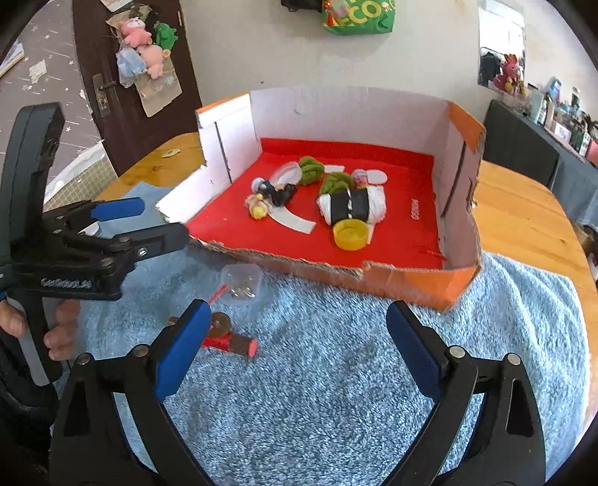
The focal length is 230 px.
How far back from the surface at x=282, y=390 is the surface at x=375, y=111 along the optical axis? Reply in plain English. About 12.4 centimeters further away.
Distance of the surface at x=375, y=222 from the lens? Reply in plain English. Somewhere near 20.8 centimeters.
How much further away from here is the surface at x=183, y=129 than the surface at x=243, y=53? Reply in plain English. Looks like 29.0 centimeters.
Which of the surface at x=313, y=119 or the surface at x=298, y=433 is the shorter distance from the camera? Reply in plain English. That's the surface at x=298, y=433.
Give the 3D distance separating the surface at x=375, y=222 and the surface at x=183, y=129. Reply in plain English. About 160.4 centimeters apart.
